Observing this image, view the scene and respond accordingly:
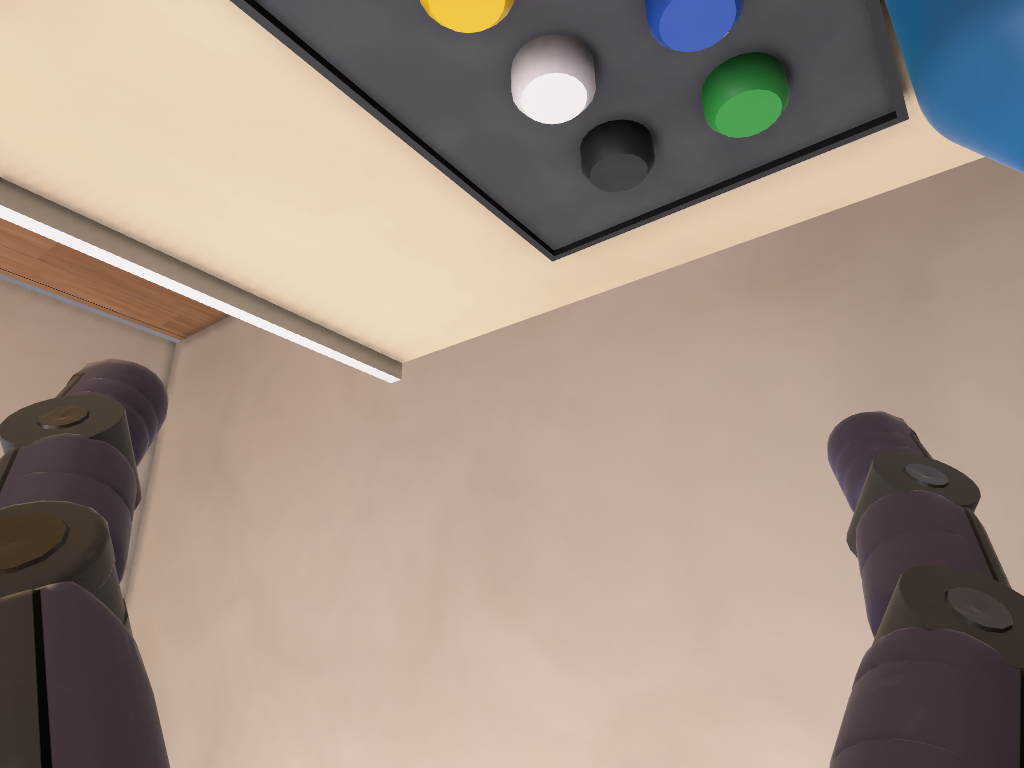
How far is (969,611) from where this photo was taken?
0.082 metres

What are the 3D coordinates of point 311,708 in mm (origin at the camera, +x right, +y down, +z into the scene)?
(-422, 683, 1426)

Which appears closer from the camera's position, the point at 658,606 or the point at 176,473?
the point at 658,606

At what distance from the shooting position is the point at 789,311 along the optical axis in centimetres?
107.4

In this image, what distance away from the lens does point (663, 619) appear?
3.419ft

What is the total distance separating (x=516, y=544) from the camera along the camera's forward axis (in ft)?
4.088

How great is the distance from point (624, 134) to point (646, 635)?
3.005 ft

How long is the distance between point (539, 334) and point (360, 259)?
0.961 meters

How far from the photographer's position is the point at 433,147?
0.317m

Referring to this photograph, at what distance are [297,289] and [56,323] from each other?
201.3cm

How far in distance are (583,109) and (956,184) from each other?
0.953m

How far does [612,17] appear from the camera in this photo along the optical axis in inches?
10.05

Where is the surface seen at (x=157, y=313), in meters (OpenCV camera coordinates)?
(-1.126, -0.224, 2.151)

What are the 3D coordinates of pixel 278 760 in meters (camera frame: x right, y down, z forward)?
(-0.495, 0.799, 1.437)

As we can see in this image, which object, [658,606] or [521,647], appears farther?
[521,647]

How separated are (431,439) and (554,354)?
1.110 feet

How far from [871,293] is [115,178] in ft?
3.250

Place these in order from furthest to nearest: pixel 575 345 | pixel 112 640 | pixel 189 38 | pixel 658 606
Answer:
pixel 575 345, pixel 658 606, pixel 189 38, pixel 112 640

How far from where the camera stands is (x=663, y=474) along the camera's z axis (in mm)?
1116

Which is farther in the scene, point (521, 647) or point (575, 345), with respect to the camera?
point (575, 345)

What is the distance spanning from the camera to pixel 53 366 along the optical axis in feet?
6.583

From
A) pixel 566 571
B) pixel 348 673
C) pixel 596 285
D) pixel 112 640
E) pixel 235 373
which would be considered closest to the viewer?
pixel 112 640

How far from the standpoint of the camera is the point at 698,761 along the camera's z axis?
3.121 ft
